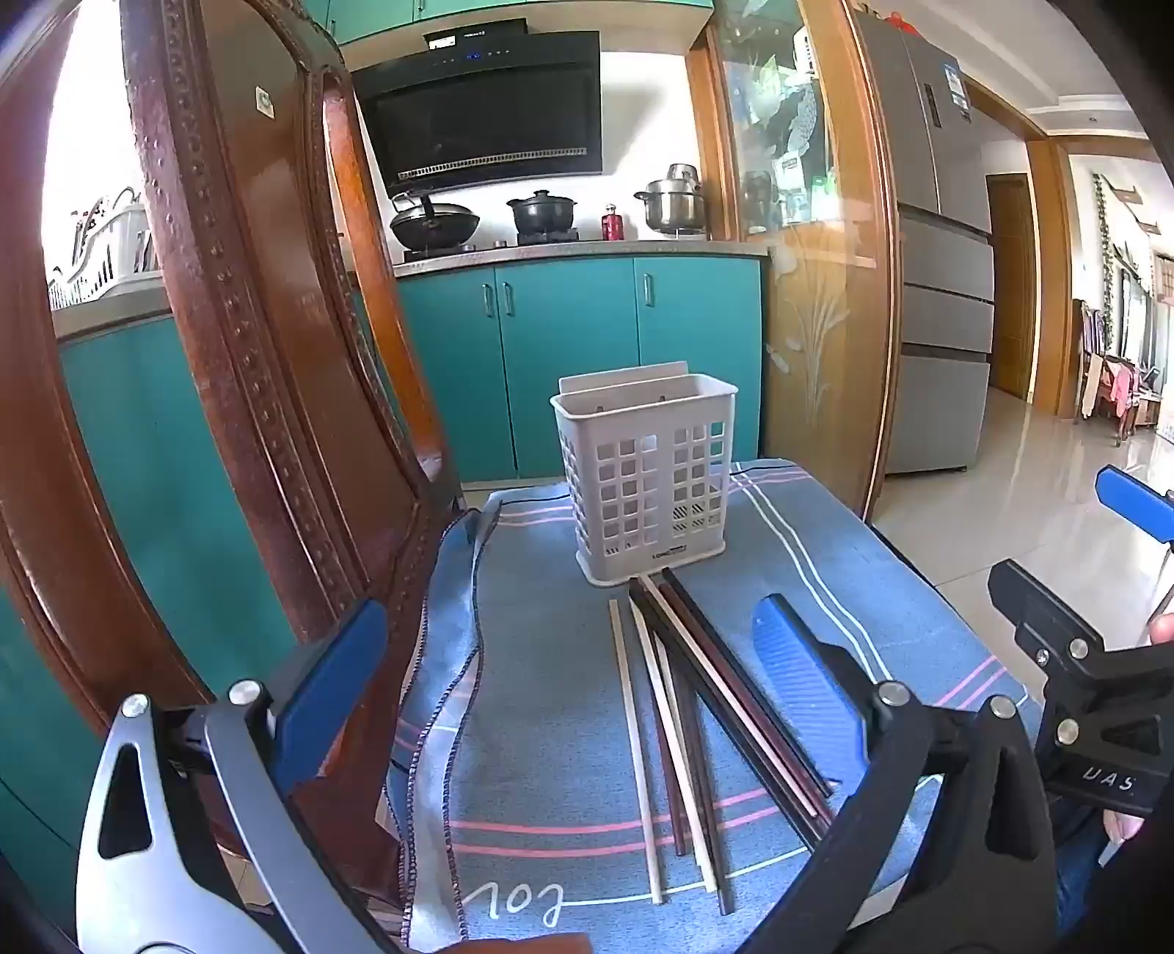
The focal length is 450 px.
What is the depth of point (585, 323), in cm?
131.5
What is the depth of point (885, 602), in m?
0.29
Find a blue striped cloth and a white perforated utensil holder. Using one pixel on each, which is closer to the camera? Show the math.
Blue striped cloth: at (558, 734), depth ~ 24.1 cm
White perforated utensil holder: at (646, 485), depth ~ 35.5 cm
Comparison: 24.1 < 35.5
Closer to the camera: blue striped cloth
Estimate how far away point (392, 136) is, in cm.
126.2
